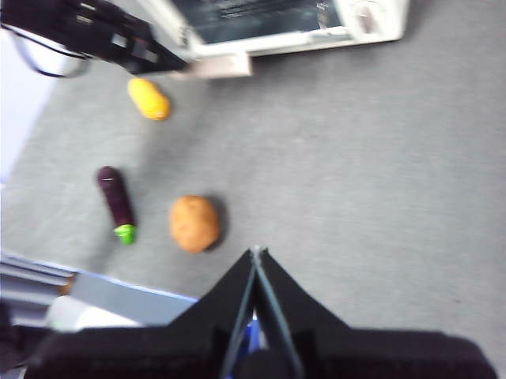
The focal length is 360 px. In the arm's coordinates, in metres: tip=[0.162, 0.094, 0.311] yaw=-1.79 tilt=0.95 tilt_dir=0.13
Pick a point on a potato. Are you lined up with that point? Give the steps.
Potato: pixel (194, 225)
Spot straight below the gripper: (381, 340)
Error right in the image ≈ -0.215 m
Error up in the image ≈ 0.146 m
Image right, in the arm's axes = (cos(yaw), sin(yaw)) = (cos(-1.79), sin(-1.79)) = (-0.217, -0.976)
Image up, in the arm's axes = (-sin(yaw), cos(yaw)) = (0.976, -0.217)
Move = error right × image right + error up × image up = -0.215 × (-0.217, -0.976) + 0.146 × (0.976, -0.217) = (0.189, 0.178) m
New position = tip + move = (0.162, 0.094) + (0.189, 0.178) = (0.351, 0.272) m
Length of the move = √(0.189² + 0.178²) = 0.260 m
Lined up (within 0.02 m)? 0.260 ≥ 0.02, so no
